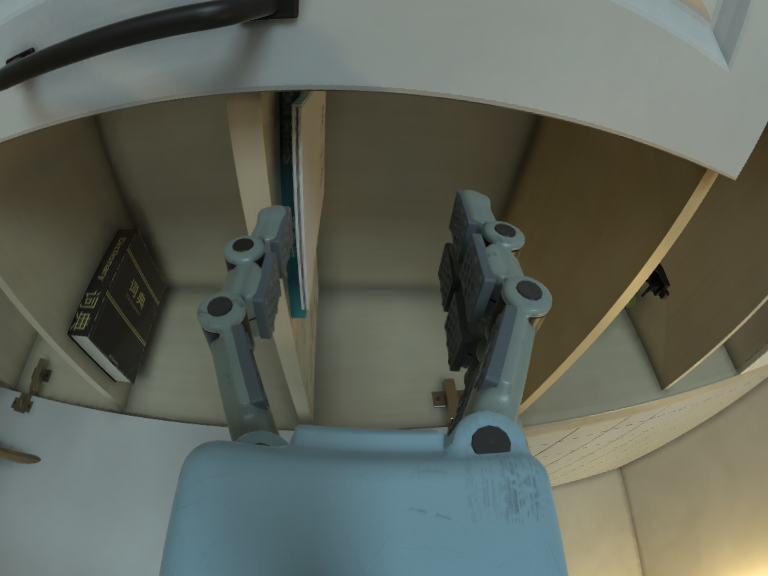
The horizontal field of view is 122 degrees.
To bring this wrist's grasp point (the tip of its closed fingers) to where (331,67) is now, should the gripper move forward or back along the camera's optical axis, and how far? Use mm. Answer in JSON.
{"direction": "back", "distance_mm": 27}

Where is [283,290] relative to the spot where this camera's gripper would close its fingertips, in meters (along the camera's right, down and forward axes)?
(-0.068, 0.022, 0.112)

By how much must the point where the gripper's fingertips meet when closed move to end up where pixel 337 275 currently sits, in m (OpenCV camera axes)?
(-0.075, -0.002, 0.477)

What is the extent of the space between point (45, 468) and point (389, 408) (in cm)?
55.6

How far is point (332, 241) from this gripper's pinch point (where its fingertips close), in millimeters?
426

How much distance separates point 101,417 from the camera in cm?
40.7

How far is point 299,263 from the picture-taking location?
0.231 meters

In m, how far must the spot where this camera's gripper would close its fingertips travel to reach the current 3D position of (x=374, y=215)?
0.393

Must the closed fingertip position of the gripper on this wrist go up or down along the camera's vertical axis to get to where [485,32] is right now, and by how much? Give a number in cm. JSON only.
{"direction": "up", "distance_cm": 7.6}

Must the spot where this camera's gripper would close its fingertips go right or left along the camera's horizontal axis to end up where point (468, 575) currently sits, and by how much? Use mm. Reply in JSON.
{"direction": "right", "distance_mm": 18}

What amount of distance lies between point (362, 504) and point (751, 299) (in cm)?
66.9

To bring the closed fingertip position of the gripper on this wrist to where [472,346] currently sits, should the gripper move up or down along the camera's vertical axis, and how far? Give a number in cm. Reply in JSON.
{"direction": "down", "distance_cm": 4.0}

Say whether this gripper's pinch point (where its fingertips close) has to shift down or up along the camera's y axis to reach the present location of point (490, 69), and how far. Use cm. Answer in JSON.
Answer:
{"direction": "up", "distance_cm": 6.7}

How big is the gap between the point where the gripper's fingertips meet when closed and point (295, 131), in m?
0.083

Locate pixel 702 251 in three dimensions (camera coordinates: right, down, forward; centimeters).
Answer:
(57.6, -6.6, 46.8)

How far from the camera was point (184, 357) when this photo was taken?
20.59 inches

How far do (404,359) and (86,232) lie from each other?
0.513 meters

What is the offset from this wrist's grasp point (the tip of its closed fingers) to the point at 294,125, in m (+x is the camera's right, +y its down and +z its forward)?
(-0.042, -0.067, 0.030)

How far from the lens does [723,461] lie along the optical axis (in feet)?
3.418

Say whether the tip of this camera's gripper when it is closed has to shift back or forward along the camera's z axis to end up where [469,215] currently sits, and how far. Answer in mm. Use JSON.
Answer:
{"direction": "back", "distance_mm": 22}
